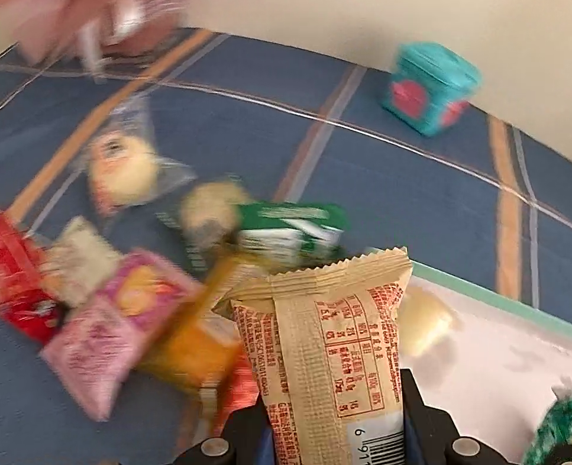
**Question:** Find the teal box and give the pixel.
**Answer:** (429, 87)

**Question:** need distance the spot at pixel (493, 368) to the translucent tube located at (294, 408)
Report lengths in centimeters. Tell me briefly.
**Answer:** I can't tell, because I don't see any translucent tube.

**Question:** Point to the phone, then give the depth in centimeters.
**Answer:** I can't find the phone in this picture.

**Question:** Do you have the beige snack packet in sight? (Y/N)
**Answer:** Y

